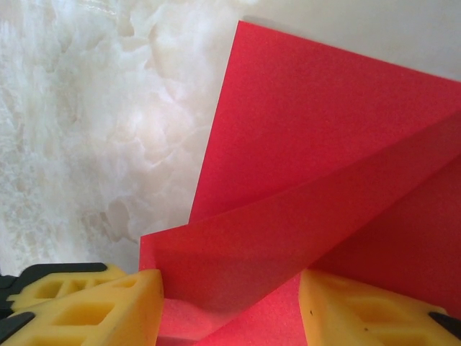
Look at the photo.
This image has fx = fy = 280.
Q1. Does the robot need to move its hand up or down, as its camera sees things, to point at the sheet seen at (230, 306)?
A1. Down

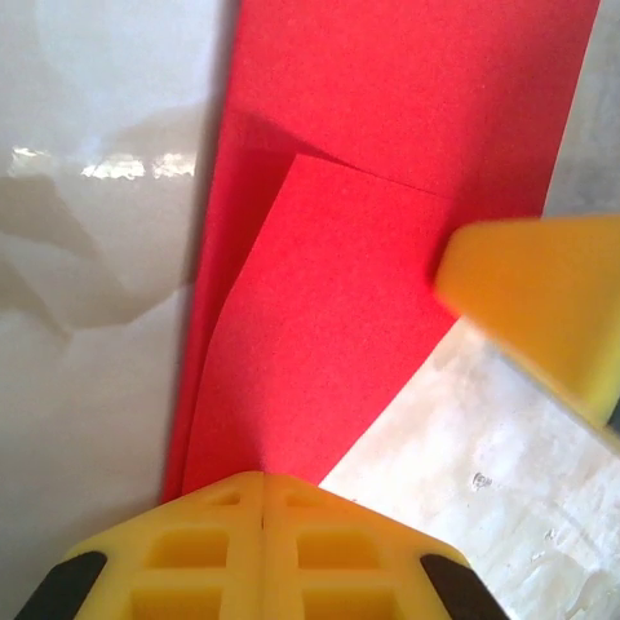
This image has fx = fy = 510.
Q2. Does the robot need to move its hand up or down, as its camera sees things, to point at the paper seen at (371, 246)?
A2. Up

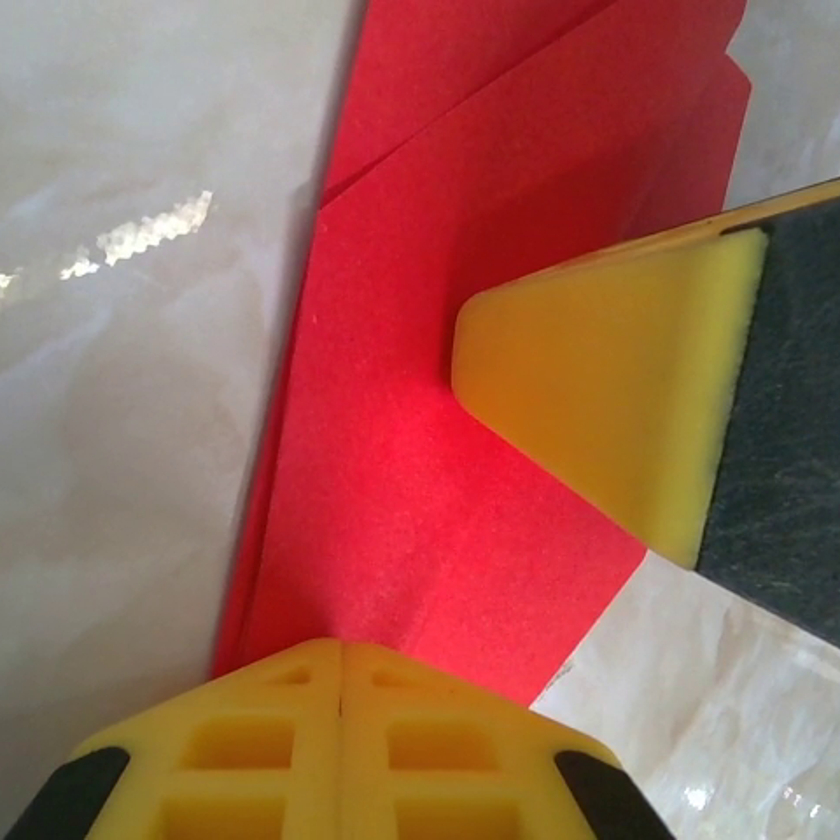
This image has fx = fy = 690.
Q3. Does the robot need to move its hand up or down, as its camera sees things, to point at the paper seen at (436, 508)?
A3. Up

